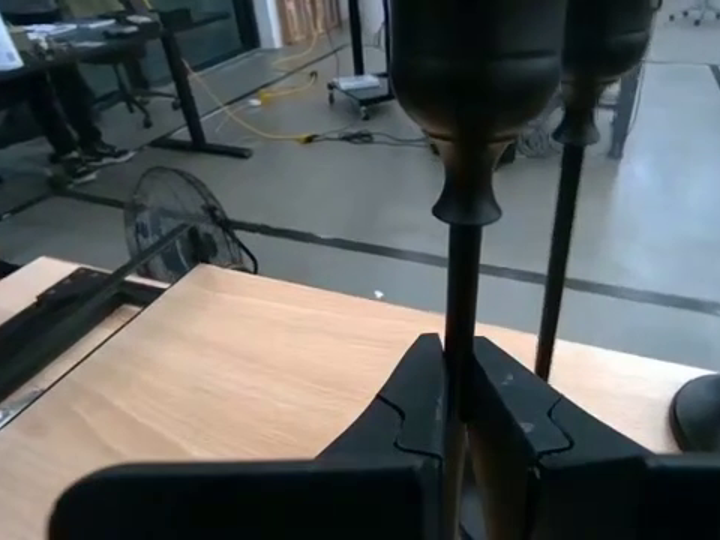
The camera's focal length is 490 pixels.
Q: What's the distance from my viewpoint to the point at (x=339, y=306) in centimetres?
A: about 32 cm
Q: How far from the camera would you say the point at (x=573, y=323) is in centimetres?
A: about 168 cm
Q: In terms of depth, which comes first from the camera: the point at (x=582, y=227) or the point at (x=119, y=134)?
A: the point at (x=582, y=227)
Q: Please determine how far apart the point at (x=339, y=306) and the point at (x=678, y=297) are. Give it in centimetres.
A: about 187 cm
